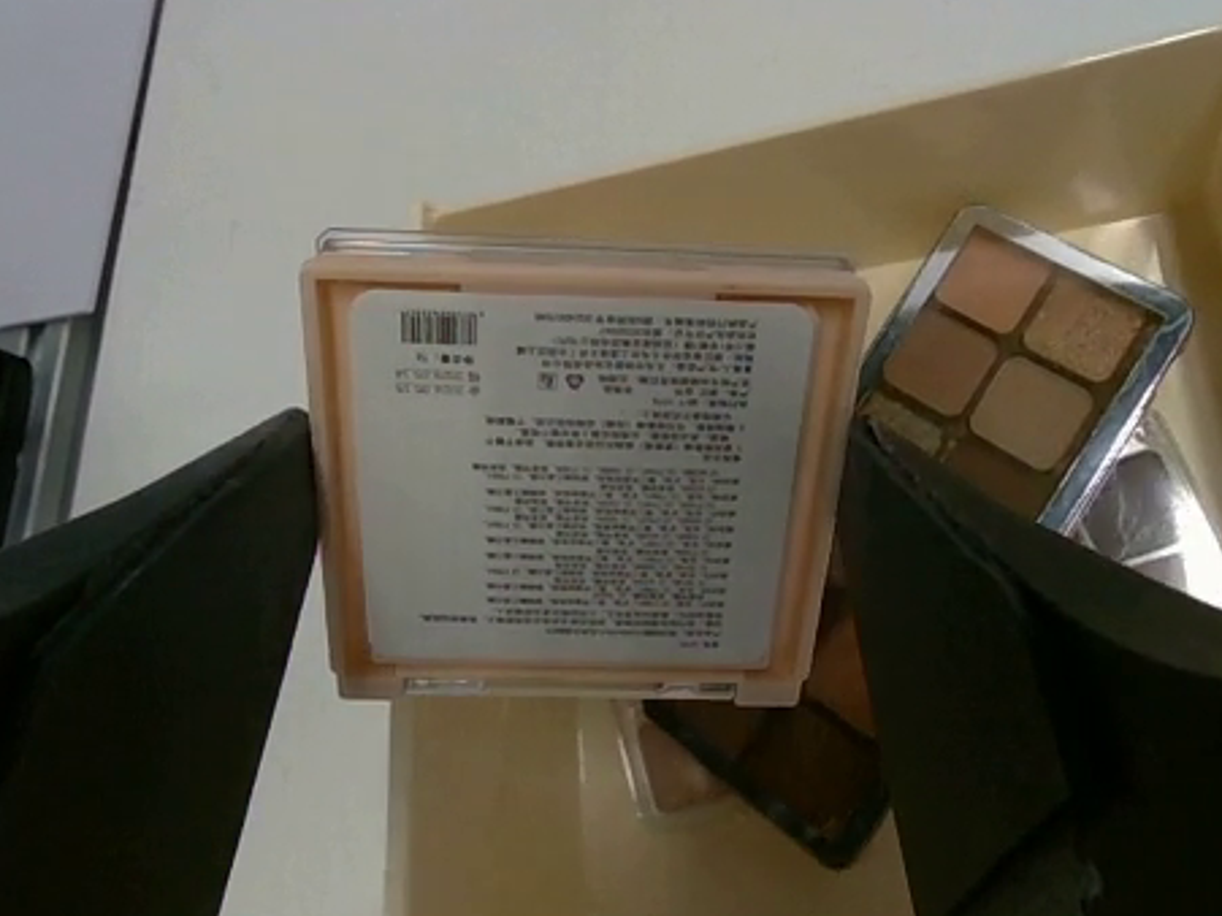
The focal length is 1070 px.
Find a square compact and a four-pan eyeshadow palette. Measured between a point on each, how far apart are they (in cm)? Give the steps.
Square compact: pixel (583, 467), depth ≈ 13.4 cm
Four-pan eyeshadow palette: pixel (1025, 367), depth ≈ 21.4 cm
Gap across the image ≈ 8.7 cm
Depth gap = 21.4 - 13.4 = 8.0 cm
Total distance = sqrt(gap across the image^2 + depth gap^2) = sqrt(8.7^2 + 8.0^2) = 11.8 cm
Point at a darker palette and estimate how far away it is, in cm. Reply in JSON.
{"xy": [773, 752], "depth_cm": 21.1}
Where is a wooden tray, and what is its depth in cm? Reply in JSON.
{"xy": [1058, 88], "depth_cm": 19.4}
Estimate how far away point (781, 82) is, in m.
0.29
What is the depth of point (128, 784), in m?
0.09
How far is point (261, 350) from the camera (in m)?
0.32
